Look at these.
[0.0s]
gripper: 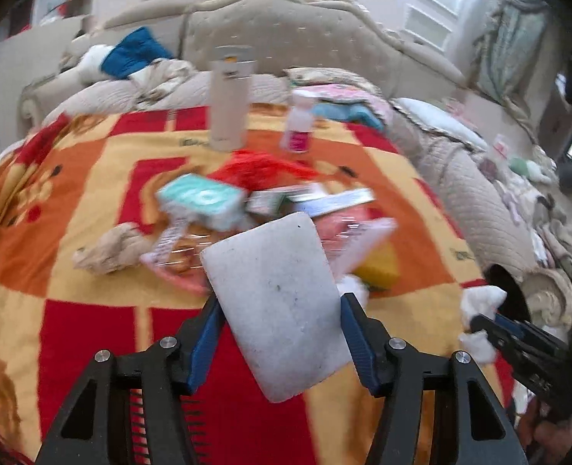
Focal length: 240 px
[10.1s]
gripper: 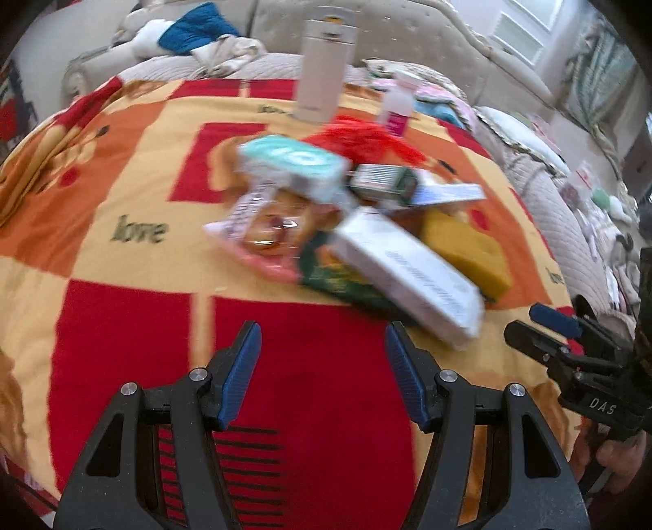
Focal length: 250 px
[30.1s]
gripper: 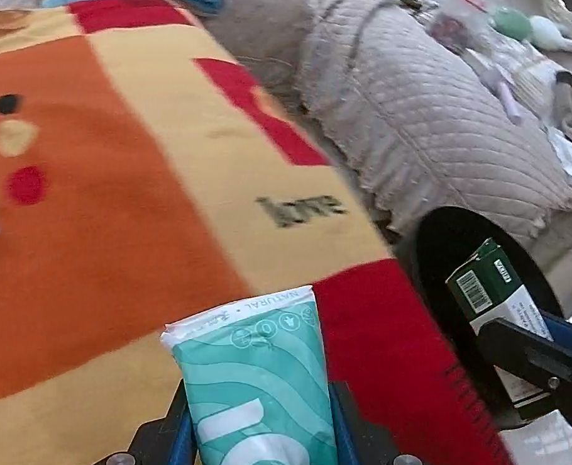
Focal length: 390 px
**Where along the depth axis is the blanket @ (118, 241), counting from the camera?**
around 190 millimetres

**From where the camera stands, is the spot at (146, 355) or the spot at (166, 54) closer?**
the spot at (146, 355)

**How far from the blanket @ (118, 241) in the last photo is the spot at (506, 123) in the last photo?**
around 850 millimetres

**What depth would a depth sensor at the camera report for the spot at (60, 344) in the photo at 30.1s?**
around 148 millimetres

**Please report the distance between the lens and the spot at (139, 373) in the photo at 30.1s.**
around 151 millimetres

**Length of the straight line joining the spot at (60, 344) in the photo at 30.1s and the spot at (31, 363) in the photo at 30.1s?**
around 17 millimetres

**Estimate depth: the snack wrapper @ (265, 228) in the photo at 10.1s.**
around 160 millimetres

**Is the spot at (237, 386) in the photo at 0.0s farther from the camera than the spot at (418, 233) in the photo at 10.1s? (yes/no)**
no

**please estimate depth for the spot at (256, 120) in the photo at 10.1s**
around 286 millimetres

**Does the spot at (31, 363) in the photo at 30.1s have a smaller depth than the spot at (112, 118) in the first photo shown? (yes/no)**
yes

